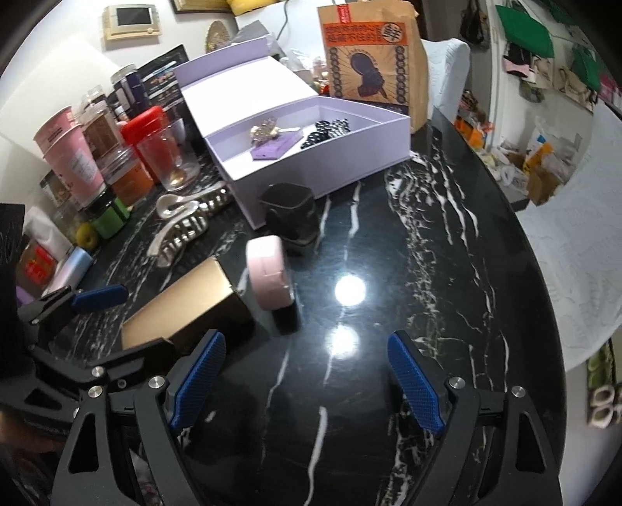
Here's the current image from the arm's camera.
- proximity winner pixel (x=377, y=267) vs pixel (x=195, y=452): pixel (x=195, y=452)
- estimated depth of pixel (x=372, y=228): 20.6 centimeters
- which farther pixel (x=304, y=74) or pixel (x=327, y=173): pixel (x=304, y=74)
